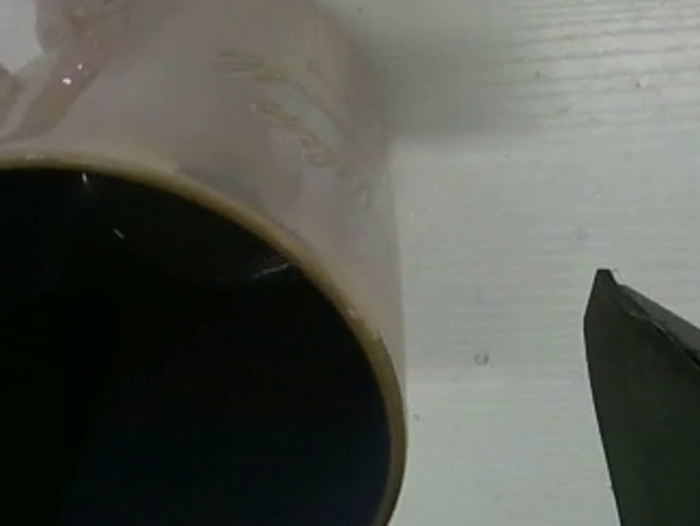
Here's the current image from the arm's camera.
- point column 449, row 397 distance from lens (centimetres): 26
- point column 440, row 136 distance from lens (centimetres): 21
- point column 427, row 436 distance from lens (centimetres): 27
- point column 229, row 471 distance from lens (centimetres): 15
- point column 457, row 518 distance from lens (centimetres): 28
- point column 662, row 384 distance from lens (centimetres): 11
